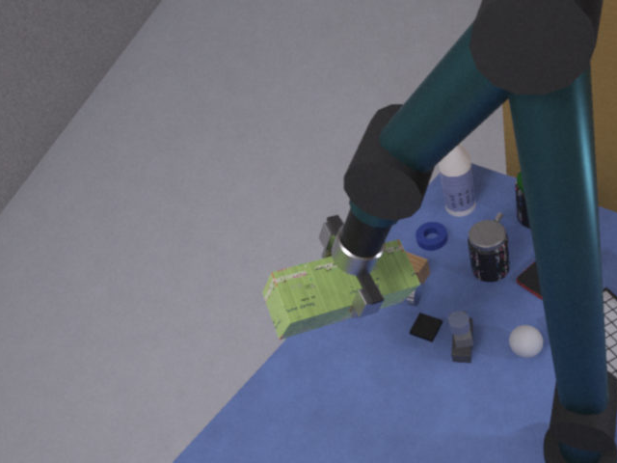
the jar at x=489, y=251 distance from viewpoint = 1116 mm
the tile at x=426, y=327 distance from viewpoint = 1147 mm
pixel x=408, y=227 distance from viewpoint = 1343 mm
the box at x=332, y=290 distance from viewpoint = 760 mm
the cylinder at x=459, y=323 distance from viewpoint = 1055 mm
pixel x=443, y=148 distance from viewpoint = 529 mm
